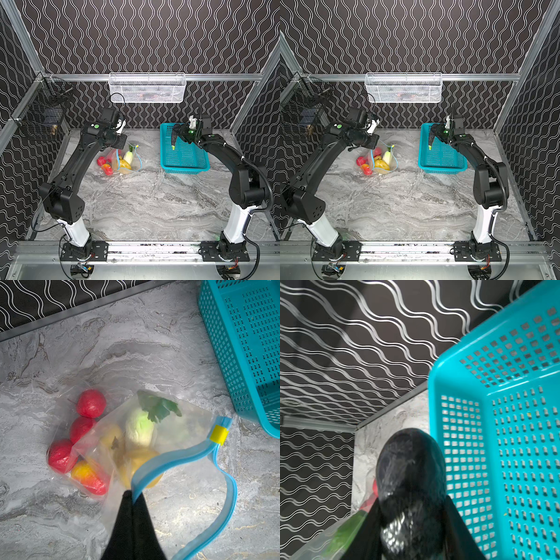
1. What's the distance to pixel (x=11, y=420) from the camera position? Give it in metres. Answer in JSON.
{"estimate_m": 0.341}
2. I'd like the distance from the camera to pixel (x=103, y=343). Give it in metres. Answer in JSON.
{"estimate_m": 0.359}
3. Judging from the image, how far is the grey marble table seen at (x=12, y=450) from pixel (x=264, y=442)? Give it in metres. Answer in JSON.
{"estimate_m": 0.552}
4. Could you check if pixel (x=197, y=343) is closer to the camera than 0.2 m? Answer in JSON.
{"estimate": false}
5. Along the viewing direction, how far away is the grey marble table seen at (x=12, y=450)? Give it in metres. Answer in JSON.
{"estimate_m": 0.337}
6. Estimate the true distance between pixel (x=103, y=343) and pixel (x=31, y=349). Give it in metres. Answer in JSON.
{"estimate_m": 0.169}
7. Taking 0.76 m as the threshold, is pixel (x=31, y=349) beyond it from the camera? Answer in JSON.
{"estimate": false}
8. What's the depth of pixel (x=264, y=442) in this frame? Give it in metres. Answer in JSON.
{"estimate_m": 0.356}
